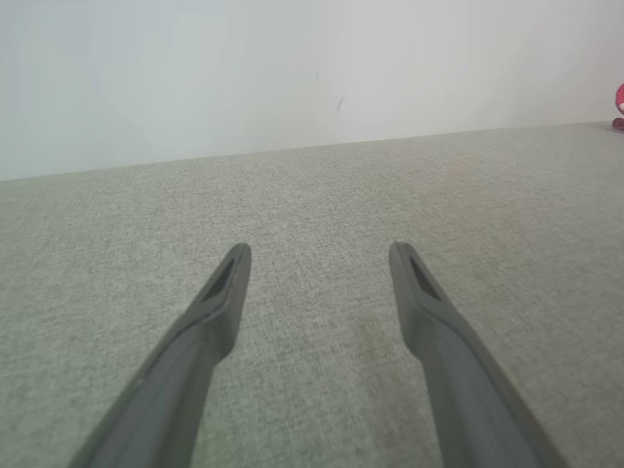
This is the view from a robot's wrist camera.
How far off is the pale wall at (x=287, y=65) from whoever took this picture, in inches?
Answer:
About 16.7 inches.
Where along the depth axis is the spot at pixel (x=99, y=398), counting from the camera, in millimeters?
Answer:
About 101 millimeters.
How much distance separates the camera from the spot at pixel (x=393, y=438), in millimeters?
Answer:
About 94 millimeters.
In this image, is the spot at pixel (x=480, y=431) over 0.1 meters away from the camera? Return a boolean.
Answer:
False
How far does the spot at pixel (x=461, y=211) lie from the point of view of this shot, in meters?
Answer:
About 0.190 meters.
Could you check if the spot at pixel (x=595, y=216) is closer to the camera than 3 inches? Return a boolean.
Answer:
False
